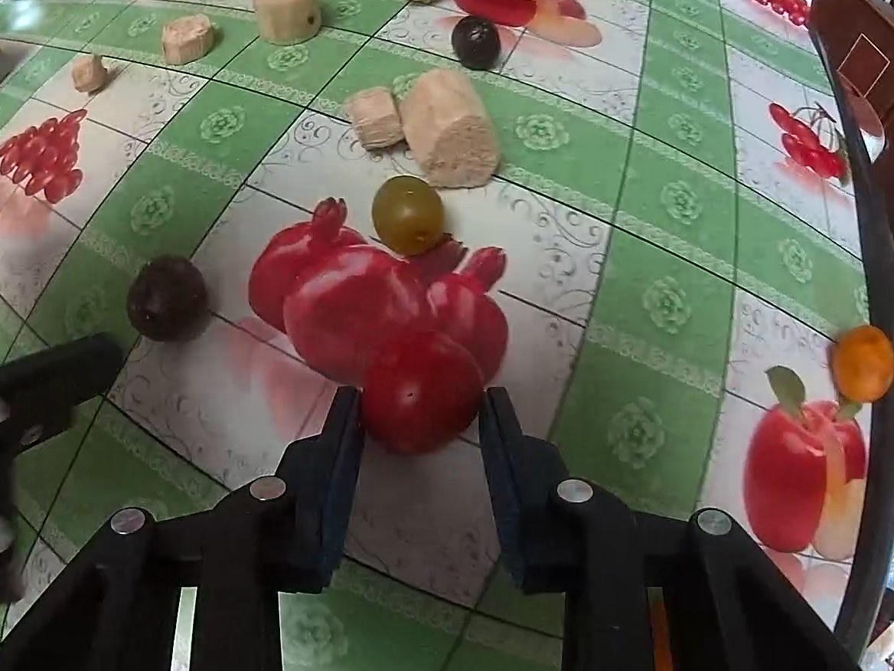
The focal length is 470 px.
green grape-like fruit position in the image ... (x=408, y=214)
dark plum-like fruit (x, y) ... (x=474, y=42)
the cylinder seen at (x=285, y=5) depth from viewpoint ... 0.19 m
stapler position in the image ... Not visible
red tomato pixel ... (x=418, y=399)
